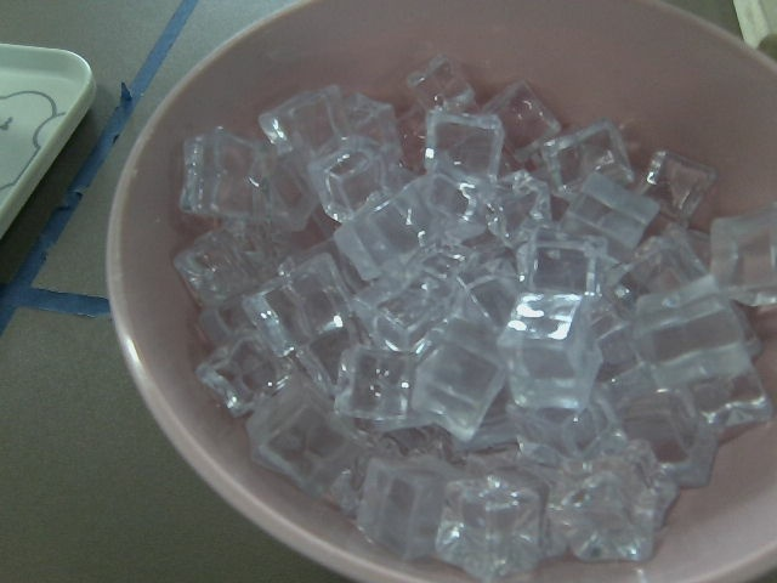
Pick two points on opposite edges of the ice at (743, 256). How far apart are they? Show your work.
Actual size ~ 2.7 cm
Endpoints: (743, 214), (743, 303)
Apparent size = 303 - 214 = 89 px
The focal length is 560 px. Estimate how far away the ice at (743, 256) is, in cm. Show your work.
Distance = focal length * actual size / apparent size = 560 * 2.7 / 89 = 17.0 cm
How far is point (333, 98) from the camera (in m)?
0.20
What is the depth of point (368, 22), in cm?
19.8
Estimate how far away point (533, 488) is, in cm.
15.2
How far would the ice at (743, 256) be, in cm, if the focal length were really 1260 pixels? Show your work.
Distance = focal length * actual size / apparent size = 1260 * 2.7 / 89 = 38.2 cm
